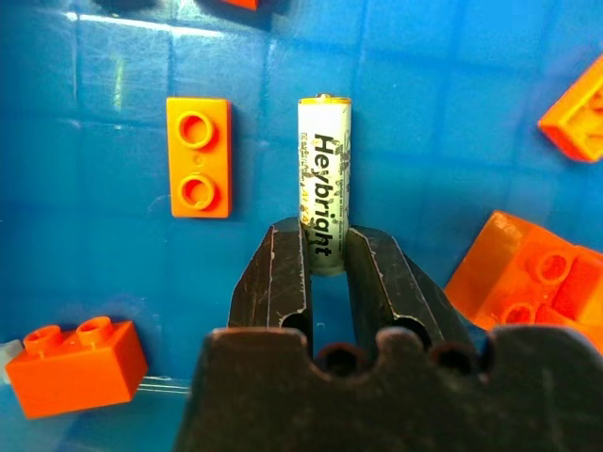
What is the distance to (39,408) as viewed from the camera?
106mm

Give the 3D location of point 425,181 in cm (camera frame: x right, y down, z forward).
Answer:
(3.9, -1.4, 11.4)

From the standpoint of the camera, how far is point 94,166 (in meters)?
0.108

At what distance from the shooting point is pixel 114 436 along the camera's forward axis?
11.5 centimetres

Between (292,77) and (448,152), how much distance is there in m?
0.052

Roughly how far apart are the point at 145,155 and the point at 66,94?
0.027 metres

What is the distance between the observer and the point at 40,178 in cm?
10.7

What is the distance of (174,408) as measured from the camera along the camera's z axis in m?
0.121

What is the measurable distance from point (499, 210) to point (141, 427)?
134 millimetres

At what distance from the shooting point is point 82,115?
104 mm

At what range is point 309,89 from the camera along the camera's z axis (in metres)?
0.105

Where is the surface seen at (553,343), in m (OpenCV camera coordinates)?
(0.041, 0.019, 0.059)

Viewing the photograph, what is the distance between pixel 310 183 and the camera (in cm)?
10.6

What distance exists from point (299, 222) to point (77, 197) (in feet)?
0.216

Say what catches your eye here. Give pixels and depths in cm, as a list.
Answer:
- battery (325, 180): 10.5 cm
